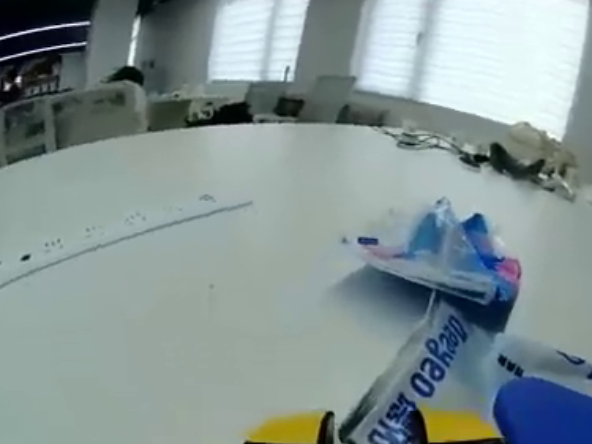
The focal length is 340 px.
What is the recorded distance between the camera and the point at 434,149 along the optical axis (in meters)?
0.982

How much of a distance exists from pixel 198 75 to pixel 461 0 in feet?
11.803

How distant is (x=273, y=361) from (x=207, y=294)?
0.222 ft

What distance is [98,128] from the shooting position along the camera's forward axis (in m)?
1.483

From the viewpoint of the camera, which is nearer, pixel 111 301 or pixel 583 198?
pixel 111 301

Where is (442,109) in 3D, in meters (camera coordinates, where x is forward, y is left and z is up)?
(2.100, -0.986, 0.821)

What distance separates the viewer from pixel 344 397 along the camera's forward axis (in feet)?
0.435

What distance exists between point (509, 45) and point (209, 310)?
7.853 ft

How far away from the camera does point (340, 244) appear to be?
0.279m

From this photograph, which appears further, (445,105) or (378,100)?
(378,100)

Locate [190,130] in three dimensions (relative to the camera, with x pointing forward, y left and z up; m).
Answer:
(0.821, 0.281, 0.241)

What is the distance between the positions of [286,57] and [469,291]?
138.13 inches

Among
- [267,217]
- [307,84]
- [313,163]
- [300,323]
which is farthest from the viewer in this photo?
[307,84]

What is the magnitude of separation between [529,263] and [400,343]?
217mm

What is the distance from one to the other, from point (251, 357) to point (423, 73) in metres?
2.506

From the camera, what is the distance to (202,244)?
0.853 feet

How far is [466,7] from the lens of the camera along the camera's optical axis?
5.891 ft

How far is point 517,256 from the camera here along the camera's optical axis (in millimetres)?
294

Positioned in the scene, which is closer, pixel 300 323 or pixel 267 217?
pixel 300 323

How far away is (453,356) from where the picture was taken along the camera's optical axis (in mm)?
132

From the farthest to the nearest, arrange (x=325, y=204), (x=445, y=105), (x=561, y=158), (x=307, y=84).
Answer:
1. (x=307, y=84)
2. (x=445, y=105)
3. (x=561, y=158)
4. (x=325, y=204)

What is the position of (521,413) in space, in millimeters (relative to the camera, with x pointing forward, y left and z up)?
(102, -95, -82)

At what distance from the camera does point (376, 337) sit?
17.2cm
